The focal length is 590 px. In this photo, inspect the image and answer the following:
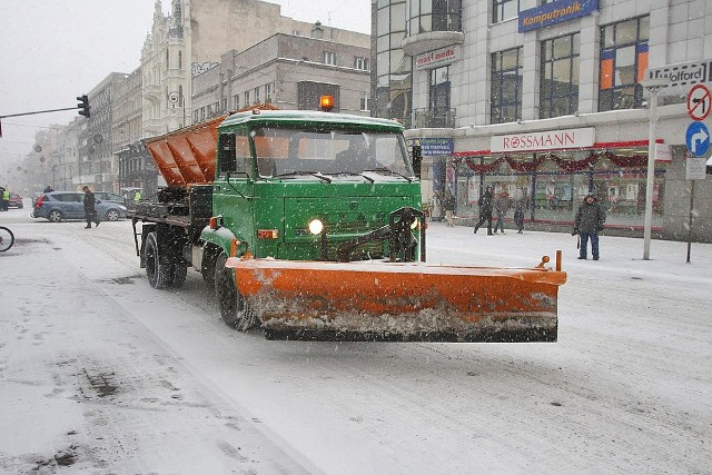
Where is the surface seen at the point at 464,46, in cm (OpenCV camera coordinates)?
(544, -959, 2945)

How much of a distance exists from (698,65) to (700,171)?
23.4 feet

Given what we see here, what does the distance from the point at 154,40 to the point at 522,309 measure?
73.6 metres

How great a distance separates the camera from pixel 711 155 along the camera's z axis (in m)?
19.0

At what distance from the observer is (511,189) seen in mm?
26844

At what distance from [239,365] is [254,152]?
234 cm

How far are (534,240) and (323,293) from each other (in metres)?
16.3

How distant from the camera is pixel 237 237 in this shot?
6.70m

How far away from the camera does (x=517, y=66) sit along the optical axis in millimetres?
26719

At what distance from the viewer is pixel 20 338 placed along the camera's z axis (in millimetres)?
6344

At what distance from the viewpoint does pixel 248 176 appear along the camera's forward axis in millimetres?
6441

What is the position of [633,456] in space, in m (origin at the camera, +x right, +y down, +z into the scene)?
(1.71, 1.35, 3.61)

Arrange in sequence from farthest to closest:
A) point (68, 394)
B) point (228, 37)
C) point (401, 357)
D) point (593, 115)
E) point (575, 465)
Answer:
point (228, 37) → point (593, 115) → point (401, 357) → point (68, 394) → point (575, 465)

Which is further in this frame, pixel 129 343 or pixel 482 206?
pixel 482 206

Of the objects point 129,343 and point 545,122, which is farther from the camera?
point 545,122

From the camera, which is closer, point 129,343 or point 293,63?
point 129,343

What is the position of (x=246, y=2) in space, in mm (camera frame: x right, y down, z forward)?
(-11616, -24882, 62281)

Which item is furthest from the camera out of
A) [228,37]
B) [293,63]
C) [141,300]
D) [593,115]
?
[228,37]

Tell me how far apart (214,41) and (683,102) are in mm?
51930

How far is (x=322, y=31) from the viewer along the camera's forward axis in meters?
55.1

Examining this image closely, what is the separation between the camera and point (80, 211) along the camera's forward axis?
1216 inches

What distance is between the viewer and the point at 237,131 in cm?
683

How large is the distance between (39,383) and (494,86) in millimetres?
26338
